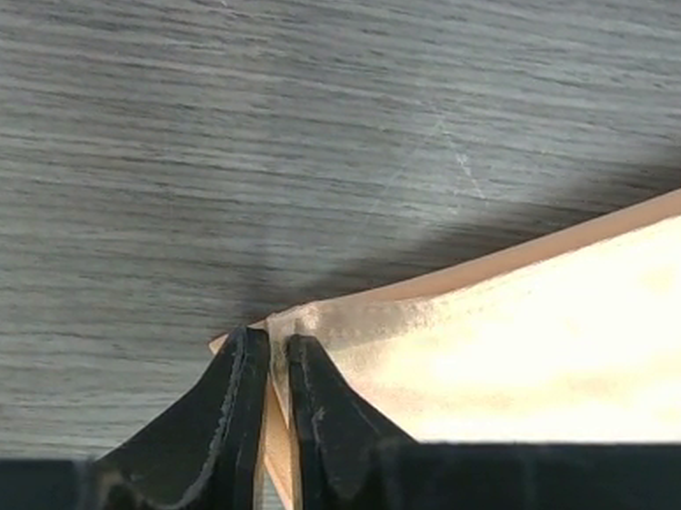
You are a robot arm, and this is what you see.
Input: Not the pixel distance, the real one: how far is pixel x=395, y=190 from pixel x=368, y=67?
Output: Around 1.0 inches.
Input: What's the camera's distance to pixel x=74, y=254?
Output: Around 5.4 inches.
Input: Less than 10 inches between the lens and pixel x=395, y=190? (yes/no)
Output: Yes.
Input: Give me the depth of pixel x=368, y=67.
Output: Around 5.4 inches.
Input: Not the pixel distance, the real one: how far is pixel x=314, y=118 from pixel x=537, y=366?
Output: Around 3.2 inches.
Input: How big is the depth gap between pixel x=537, y=366 and pixel x=314, y=118?
Output: Around 1.2 inches.
Input: Depth of pixel x=284, y=463 from the viewer?
Output: Around 6.5 inches.
